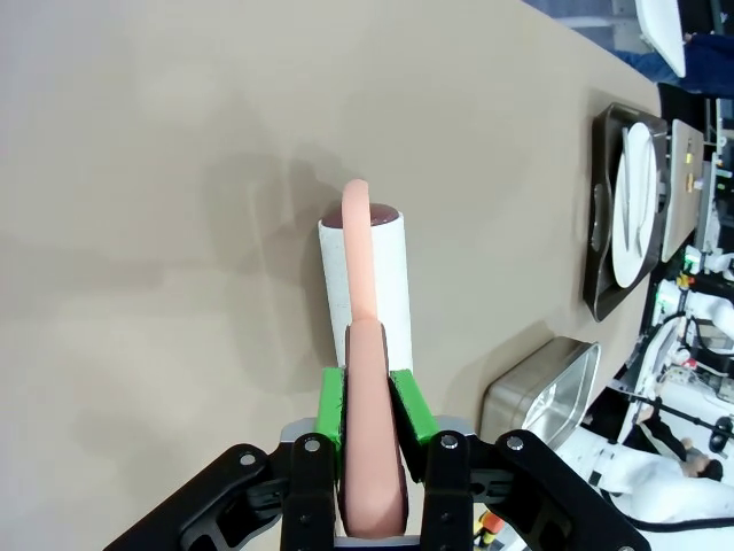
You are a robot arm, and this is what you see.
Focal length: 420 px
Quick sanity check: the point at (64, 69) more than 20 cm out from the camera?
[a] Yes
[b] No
b
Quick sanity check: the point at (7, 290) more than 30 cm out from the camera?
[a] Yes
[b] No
b
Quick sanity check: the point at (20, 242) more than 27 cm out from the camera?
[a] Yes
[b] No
b
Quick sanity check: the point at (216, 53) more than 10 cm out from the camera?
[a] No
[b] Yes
b
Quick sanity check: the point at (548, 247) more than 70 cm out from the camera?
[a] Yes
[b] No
b
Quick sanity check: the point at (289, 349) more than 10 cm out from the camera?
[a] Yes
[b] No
a
